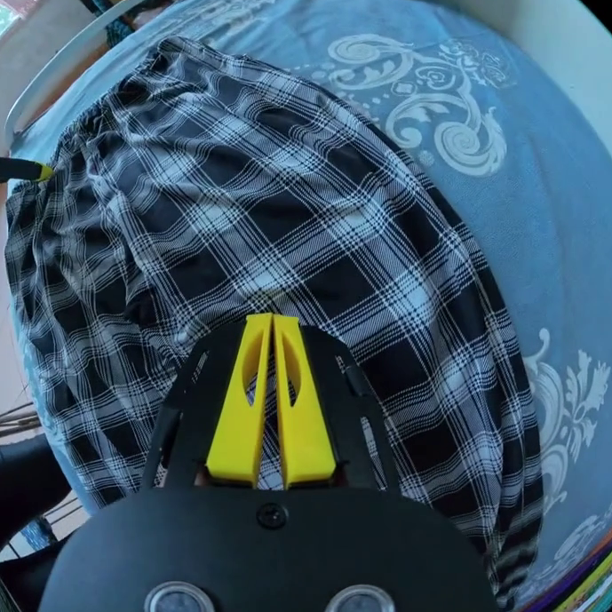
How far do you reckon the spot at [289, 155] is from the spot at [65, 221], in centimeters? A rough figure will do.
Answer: ~20 centimeters
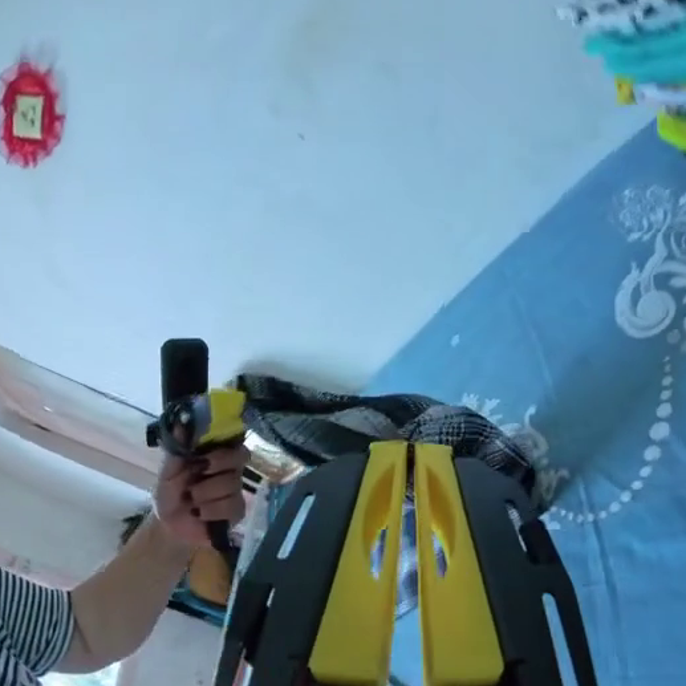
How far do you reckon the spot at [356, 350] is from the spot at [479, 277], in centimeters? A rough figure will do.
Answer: ~32 centimeters
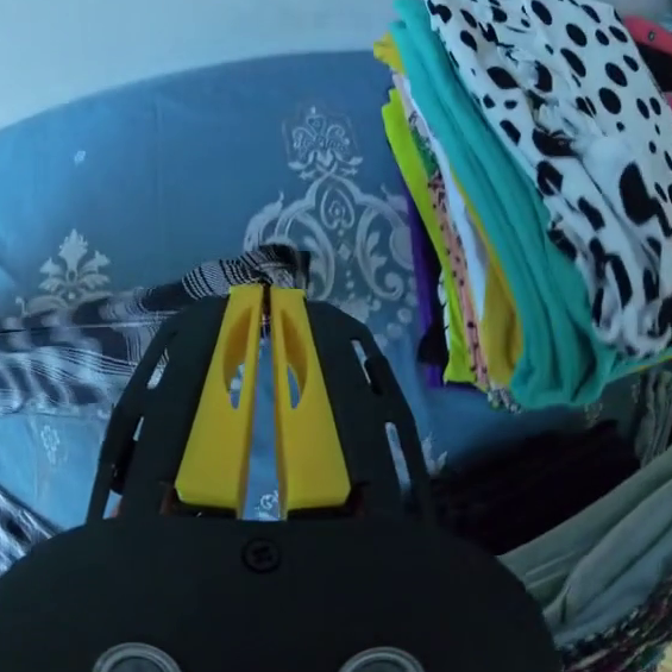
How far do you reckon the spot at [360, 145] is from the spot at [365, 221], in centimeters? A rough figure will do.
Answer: ~10 centimeters
